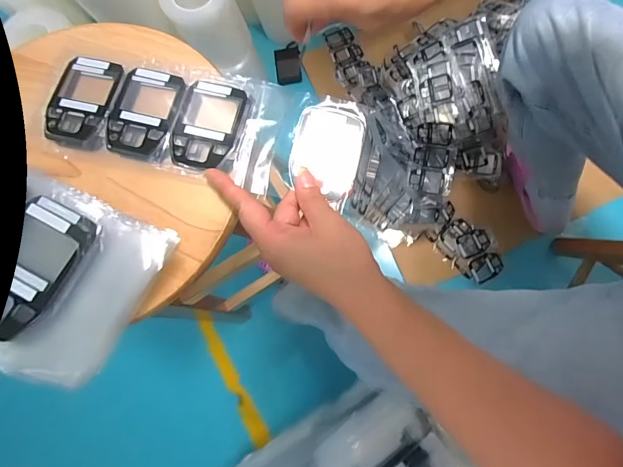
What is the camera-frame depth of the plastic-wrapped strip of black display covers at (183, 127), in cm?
32.4
